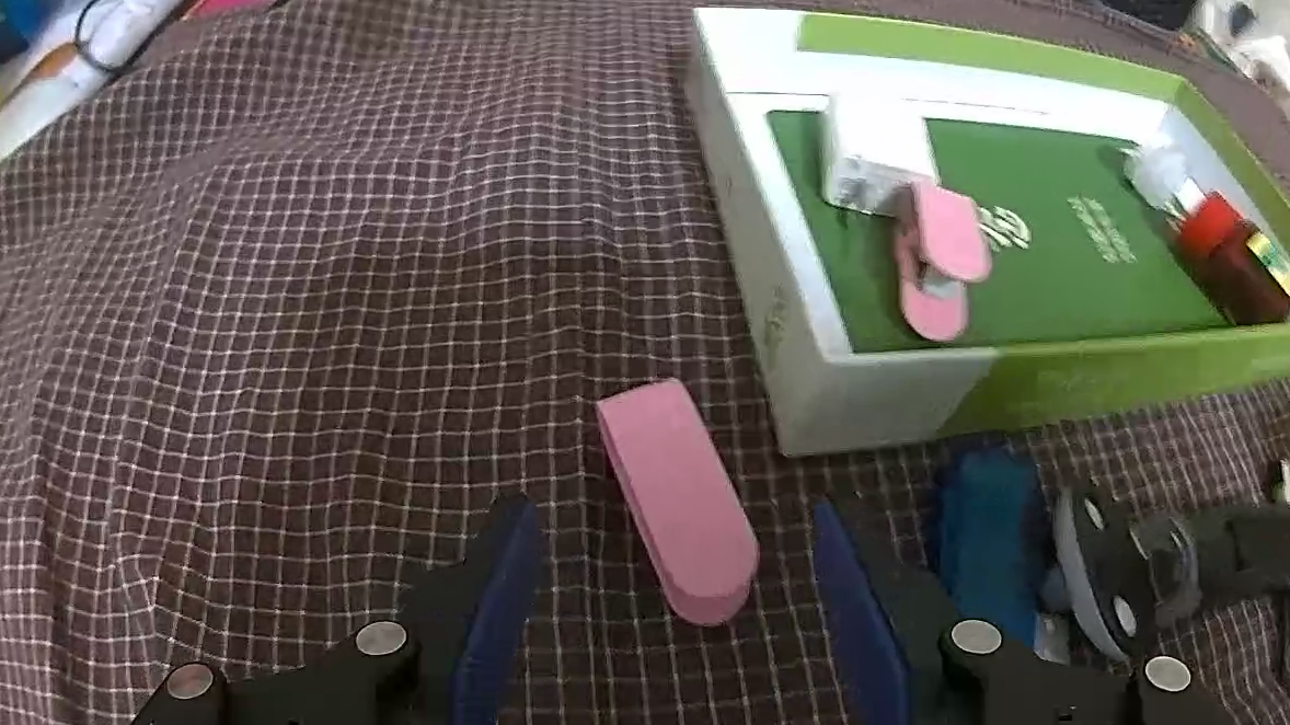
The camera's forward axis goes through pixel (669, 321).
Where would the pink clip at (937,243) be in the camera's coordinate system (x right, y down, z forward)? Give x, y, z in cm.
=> (6.6, -2.2, 15.6)
